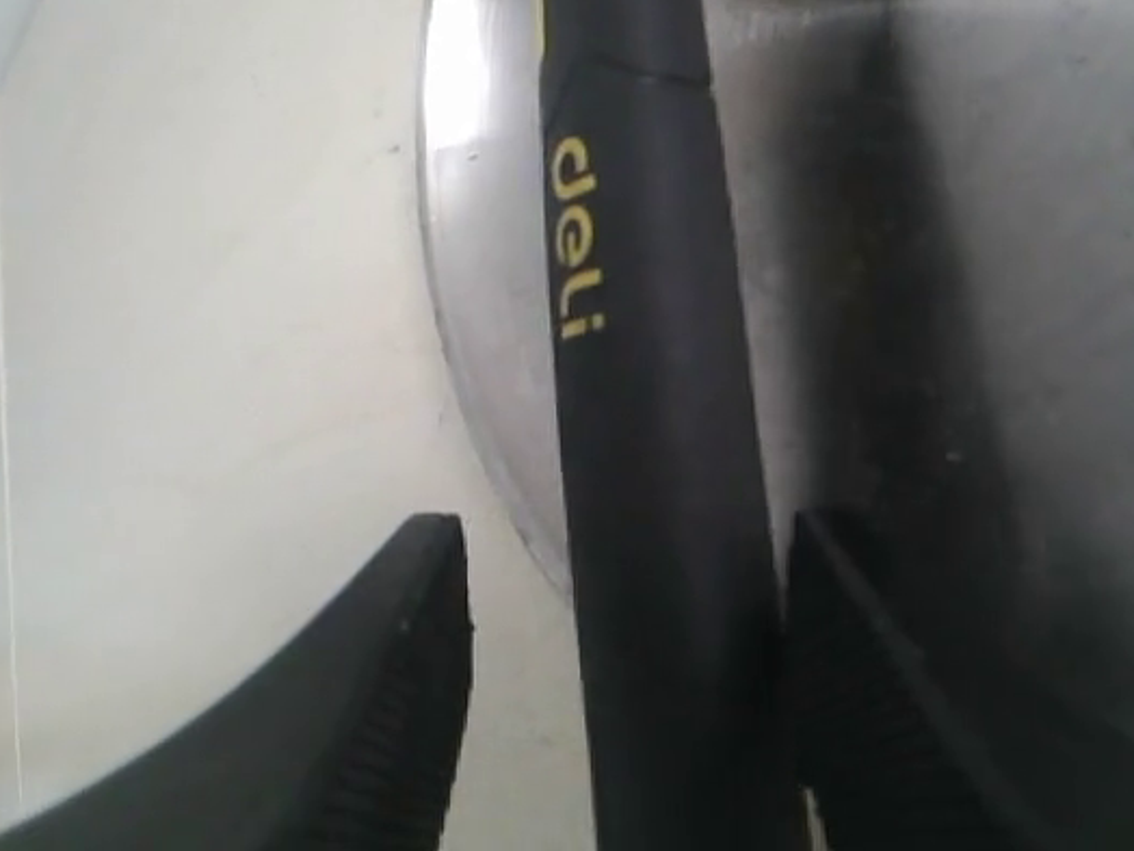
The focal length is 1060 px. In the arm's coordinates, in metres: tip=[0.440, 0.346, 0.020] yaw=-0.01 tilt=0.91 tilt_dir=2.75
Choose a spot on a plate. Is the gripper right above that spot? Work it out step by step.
Plate: pixel (1009, 247)
Where the gripper would land: (631, 593)
Error right in the image ≈ 0.021 m
Error up in the image ≈ 0.040 m
Image right, in the arm's axes = (cos(yaw), sin(yaw)) = (cos(-0.01), sin(-0.01)) = (1.000, -0.010)
Image up, in the arm's axes = (-sin(yaw), cos(yaw)) = (0.010, 1.000)
Move = error right * image right + error up * image up = 0.021 * (1.000, -0.010) + 0.040 * (0.010, 1.000) = (0.021, 0.040) m
New position = tip + move = (0.440, 0.346) + (0.021, 0.040) = (0.461, 0.386) m
Distance to move = sqrt(0.021^2 + 0.040^2) = 0.045 m
Lined up (within 0.02 m)? 0.045 >= 0.02, so no
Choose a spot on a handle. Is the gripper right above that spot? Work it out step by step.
Handle: pixel (645, 356)
Where the gripper would land: (631, 593)
Error right in the image ≈ 0.001 m
Error up in the image ≈ 0.027 m
Image right, in the arm's axes = (cos(yaw), sin(yaw)) = (cos(-0.01), sin(-0.01)) = (1.000, -0.010)
Image up, in the arm's axes = (-sin(yaw), cos(yaw)) = (0.010, 1.000)
Move = error right * image right + error up * image up = 0.001 * (1.000, -0.010) + 0.027 * (0.010, 1.000) = (0.001, 0.027) m
New position = tip + move = (0.440, 0.346) + (0.001, 0.027) = (0.441, 0.373) m
Distance to move = sqrt(0.001^2 + 0.027^2) = 0.027 m
Lined up (within 0.02 m)? 0.027 >= 0.02, so no
